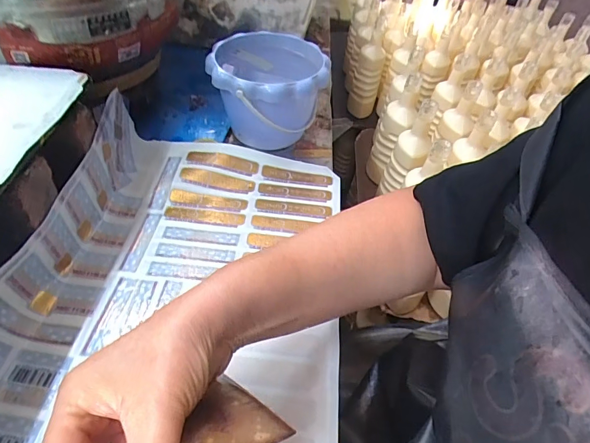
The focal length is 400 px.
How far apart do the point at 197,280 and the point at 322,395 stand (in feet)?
0.54

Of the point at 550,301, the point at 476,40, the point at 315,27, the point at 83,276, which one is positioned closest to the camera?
the point at 550,301

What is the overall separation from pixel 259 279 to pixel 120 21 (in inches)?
12.89

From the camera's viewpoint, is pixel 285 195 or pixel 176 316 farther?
pixel 285 195

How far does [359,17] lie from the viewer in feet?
3.92

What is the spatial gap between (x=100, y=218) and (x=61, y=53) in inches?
6.73

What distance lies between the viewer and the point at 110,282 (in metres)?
0.39

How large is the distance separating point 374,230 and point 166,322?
0.535 ft

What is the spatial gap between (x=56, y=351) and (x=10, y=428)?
0.06 metres

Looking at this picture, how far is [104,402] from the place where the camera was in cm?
20.5

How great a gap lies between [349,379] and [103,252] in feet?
0.99

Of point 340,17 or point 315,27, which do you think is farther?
point 340,17

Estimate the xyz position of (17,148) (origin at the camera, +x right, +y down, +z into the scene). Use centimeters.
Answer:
(-22.1, -5.8, 31.8)

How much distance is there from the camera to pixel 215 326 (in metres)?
0.23

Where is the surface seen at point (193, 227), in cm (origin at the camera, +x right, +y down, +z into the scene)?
(-11.4, 0.7, 44.9)

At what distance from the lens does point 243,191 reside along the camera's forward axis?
0.49m

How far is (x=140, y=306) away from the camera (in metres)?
0.38

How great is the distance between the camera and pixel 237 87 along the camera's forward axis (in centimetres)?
45.3

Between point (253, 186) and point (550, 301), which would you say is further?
point (253, 186)

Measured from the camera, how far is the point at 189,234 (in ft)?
1.45

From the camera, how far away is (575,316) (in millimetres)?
182

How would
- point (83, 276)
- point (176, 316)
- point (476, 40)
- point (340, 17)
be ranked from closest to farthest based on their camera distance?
point (176, 316) → point (83, 276) → point (476, 40) → point (340, 17)

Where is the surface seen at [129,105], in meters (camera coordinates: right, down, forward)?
(-0.206, -0.145, 0.497)
